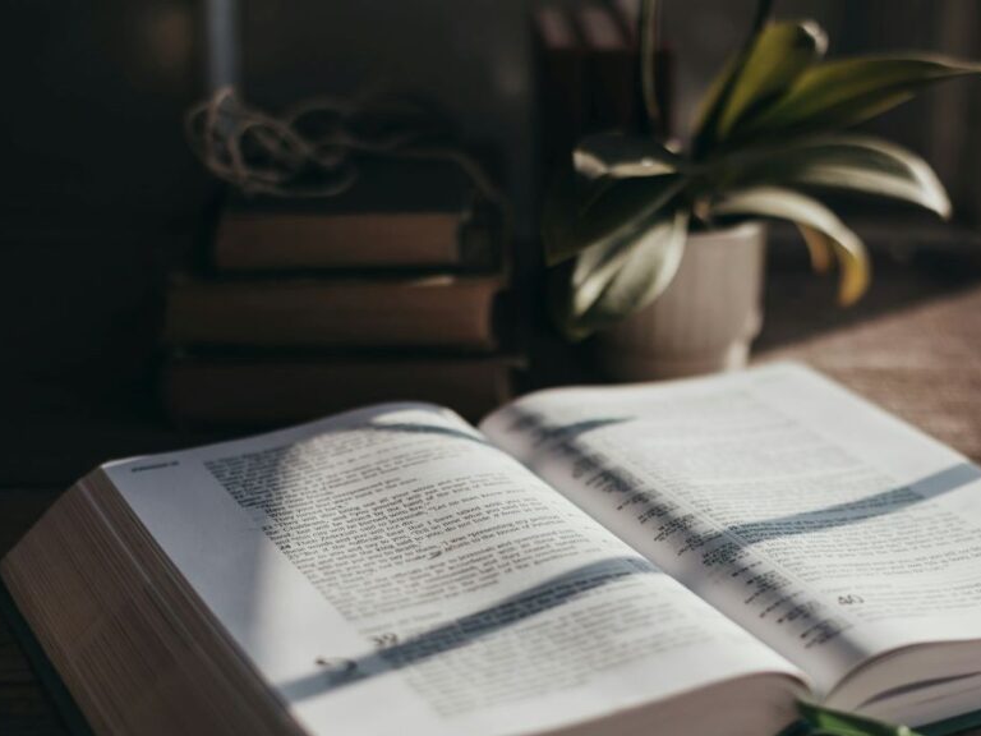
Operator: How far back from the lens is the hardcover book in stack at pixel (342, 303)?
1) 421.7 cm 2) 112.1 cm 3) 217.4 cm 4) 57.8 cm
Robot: 2)
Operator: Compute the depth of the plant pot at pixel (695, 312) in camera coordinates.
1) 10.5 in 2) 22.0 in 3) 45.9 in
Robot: 3)
